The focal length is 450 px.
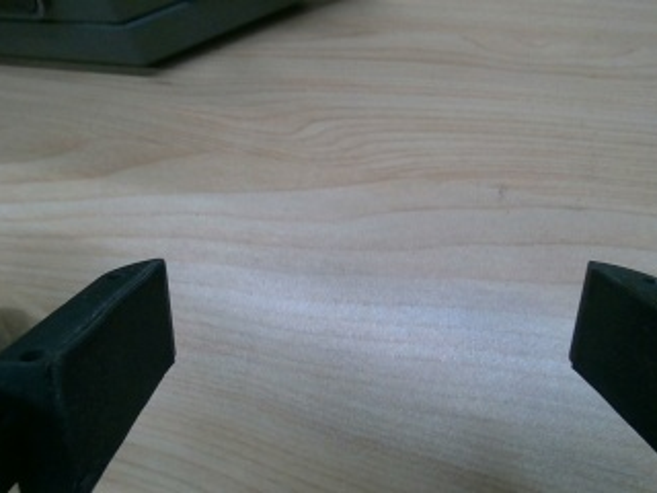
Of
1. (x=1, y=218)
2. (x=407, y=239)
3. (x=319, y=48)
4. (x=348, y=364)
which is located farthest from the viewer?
(x=319, y=48)

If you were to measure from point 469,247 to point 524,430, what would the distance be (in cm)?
6.0

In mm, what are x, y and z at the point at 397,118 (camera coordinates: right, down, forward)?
(29, -55, 191)

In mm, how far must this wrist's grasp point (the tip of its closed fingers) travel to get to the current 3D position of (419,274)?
42

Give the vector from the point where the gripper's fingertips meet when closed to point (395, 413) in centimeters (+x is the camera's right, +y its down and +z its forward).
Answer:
(0.9, 4.0, 1.2)

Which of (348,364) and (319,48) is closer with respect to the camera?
(348,364)

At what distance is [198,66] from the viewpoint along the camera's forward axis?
0.225 metres

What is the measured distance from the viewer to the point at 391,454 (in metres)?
0.119

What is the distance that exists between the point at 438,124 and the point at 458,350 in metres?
0.099

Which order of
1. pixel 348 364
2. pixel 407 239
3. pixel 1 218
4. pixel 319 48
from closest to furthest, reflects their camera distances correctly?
pixel 348 364 < pixel 407 239 < pixel 1 218 < pixel 319 48

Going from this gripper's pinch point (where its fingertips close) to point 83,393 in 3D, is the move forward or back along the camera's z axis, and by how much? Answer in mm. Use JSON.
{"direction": "back", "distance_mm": 52}

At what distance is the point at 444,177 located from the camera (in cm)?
17.0

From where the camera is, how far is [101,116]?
0.210m

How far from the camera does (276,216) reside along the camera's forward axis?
167 millimetres

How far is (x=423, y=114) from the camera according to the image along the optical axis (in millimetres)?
191

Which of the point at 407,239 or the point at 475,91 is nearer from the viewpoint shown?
the point at 407,239

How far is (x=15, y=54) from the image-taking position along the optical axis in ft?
0.754

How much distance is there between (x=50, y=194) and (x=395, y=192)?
14.1 centimetres

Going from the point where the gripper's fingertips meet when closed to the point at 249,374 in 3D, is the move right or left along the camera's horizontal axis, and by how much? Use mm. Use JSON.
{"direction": "left", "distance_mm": 33}

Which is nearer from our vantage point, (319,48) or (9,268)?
(9,268)

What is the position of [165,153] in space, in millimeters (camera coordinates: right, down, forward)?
(-70, -40, 192)

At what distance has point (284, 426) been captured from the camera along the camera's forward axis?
0.411 ft

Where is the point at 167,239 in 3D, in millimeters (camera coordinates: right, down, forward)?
(-60, -3, 166)

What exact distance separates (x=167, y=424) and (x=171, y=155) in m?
0.112

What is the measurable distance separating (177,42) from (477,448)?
211 mm

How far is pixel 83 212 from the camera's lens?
0.177 meters
